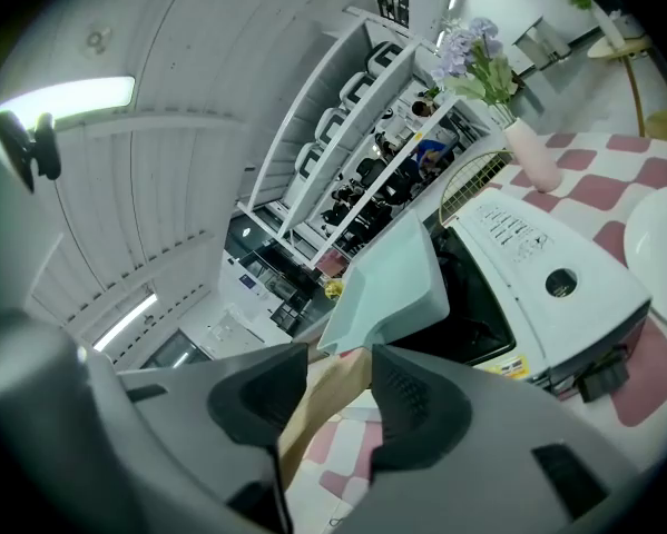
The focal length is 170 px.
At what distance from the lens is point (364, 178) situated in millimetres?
2266

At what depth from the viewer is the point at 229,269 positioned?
4.440m

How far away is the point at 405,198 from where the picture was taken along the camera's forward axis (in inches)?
90.04

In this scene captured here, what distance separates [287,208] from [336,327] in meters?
2.119

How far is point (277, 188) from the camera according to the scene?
5.752 feet

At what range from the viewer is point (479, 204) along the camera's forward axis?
0.189 metres

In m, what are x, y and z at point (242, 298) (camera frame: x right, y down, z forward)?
(-2.404, 0.838, 4.114)

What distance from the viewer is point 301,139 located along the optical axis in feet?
4.414

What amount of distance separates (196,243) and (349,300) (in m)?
3.201

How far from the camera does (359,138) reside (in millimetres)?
1300

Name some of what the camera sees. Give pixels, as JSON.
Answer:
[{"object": "handle", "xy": [321, 411]}, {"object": "pan", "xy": [393, 277]}]

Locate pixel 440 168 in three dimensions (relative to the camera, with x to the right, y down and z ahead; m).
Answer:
(1.643, -1.526, 2.096)

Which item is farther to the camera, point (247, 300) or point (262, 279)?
point (262, 279)

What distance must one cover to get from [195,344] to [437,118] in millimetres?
4954

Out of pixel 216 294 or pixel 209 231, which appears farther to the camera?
pixel 216 294

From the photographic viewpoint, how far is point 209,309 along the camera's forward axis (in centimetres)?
348.6

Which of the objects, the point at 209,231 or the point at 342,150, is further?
the point at 209,231

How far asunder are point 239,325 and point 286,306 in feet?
4.641
